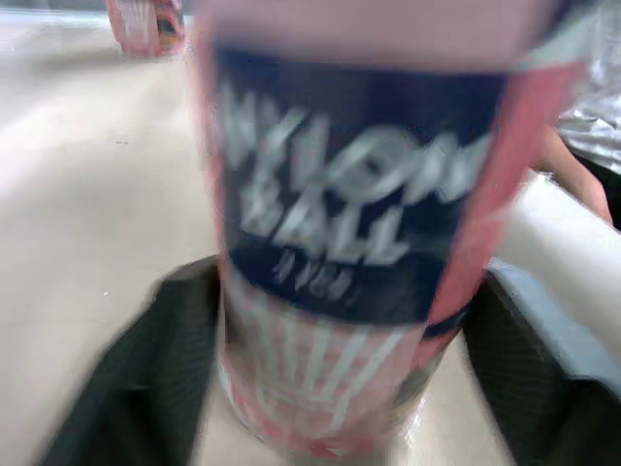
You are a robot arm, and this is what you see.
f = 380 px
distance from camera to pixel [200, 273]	8.0 cm
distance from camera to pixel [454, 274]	6.1 cm
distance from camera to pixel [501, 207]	6.0 cm
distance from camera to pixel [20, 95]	28.4 cm
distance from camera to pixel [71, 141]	23.3 cm
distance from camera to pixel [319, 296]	6.1 cm
